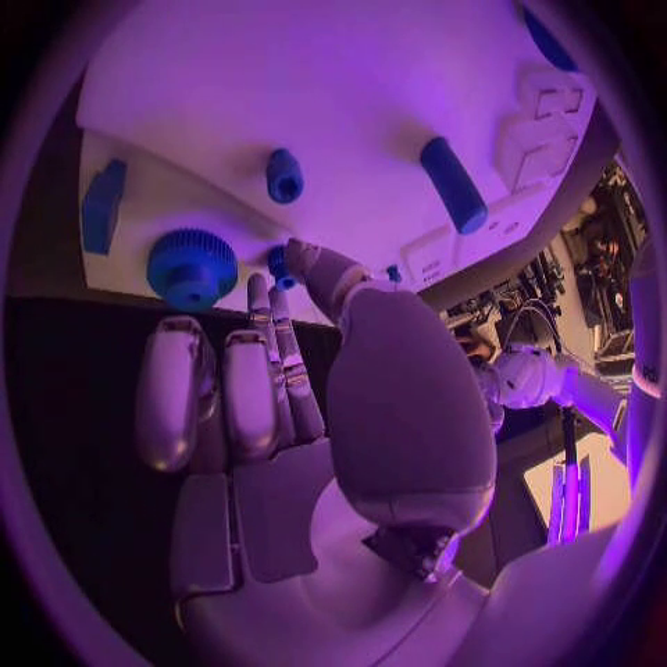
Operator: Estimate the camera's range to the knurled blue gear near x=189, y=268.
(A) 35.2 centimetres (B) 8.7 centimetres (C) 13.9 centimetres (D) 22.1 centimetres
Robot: B
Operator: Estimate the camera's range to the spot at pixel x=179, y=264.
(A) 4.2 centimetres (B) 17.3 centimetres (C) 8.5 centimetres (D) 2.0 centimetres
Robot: C
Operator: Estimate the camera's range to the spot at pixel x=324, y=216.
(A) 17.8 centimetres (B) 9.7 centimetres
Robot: B
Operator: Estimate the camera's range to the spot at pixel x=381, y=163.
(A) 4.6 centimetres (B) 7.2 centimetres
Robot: B
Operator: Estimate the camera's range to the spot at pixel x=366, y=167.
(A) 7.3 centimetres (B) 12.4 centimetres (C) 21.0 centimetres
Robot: A
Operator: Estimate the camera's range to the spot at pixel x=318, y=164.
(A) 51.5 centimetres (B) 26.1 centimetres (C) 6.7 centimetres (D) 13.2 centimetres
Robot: C
